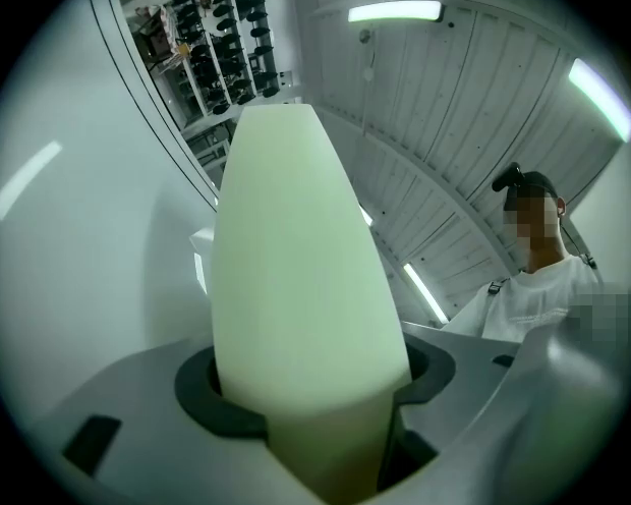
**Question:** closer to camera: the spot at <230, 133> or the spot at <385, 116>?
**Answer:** The spot at <385, 116>

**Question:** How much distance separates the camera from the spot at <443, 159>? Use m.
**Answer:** 1.34 m

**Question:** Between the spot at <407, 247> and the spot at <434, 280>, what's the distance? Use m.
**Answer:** 0.81 m

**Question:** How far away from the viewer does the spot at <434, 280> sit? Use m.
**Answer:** 2.46 m

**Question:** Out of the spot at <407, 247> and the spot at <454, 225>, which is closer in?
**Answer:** The spot at <454, 225>

